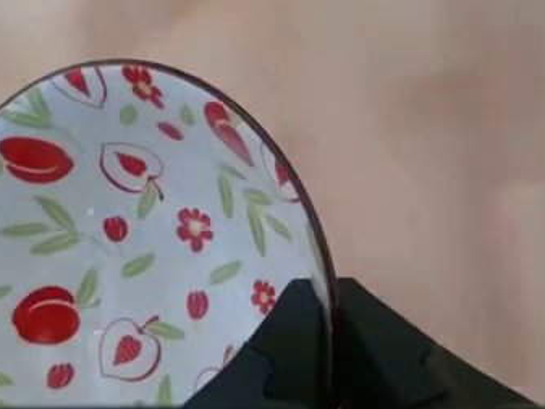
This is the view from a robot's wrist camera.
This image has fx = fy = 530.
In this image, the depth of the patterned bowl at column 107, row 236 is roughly 15.5cm.
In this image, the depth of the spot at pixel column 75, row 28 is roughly 43.4cm.
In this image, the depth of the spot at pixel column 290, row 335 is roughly 7.7cm.
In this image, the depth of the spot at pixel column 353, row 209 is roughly 32.7cm.
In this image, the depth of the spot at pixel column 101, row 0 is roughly 43.2cm.
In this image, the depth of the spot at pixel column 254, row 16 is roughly 38.2cm.
